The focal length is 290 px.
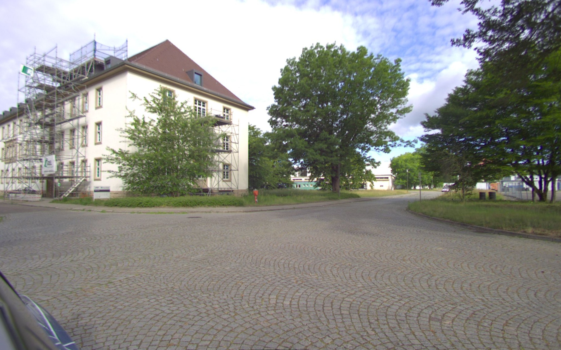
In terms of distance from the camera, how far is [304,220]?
1286 cm

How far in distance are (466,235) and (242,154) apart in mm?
31700

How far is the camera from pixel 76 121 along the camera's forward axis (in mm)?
31743

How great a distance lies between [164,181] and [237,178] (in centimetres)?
1636

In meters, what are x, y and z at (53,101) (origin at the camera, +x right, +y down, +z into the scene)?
(-26.88, -8.50, 35.14)

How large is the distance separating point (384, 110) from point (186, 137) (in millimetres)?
22097

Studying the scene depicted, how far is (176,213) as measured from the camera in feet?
59.5

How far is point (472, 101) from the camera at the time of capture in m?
23.8

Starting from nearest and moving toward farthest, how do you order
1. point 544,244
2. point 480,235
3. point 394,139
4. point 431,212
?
point 544,244
point 480,235
point 431,212
point 394,139

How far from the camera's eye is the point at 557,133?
17384 millimetres

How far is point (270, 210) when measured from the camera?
20.0 m

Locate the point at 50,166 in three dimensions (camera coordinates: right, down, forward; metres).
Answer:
(-21.44, -0.69, 27.70)

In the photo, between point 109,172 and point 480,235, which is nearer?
point 480,235

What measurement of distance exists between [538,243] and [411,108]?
29081mm

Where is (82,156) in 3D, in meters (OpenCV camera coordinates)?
(-20.32, -1.80, 30.63)

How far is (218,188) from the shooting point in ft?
115

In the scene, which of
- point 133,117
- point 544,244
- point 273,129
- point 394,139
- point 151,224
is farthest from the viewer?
point 273,129

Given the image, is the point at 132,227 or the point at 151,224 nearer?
the point at 132,227

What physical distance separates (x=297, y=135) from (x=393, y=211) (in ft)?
38.3

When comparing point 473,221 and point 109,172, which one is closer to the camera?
point 473,221

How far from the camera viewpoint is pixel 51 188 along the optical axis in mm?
36166

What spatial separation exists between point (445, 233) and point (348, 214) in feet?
21.3

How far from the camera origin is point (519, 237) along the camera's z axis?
902 centimetres
